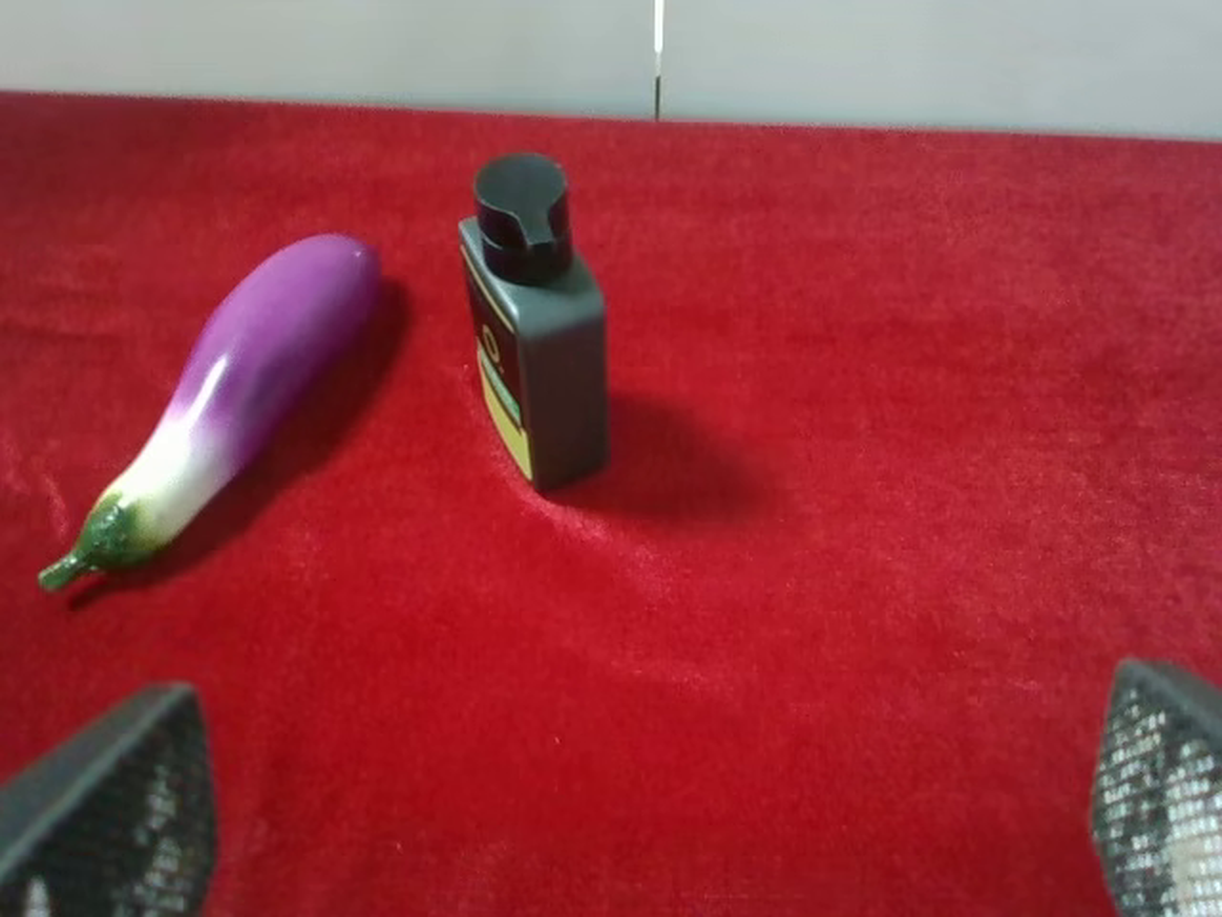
Someone behind the camera has a finger on the pump bottle at (539, 352). Should I tell them to slide it right or left to reach the eggplant?
=> left
After rotating the photo 90 degrees clockwise, is the eggplant lower or higher than the pump bottle at (539, 352)?
=> higher
If this photo were rotated 360 degrees, which side would the red cloth at (860, 633) be on, right or left?
=> right
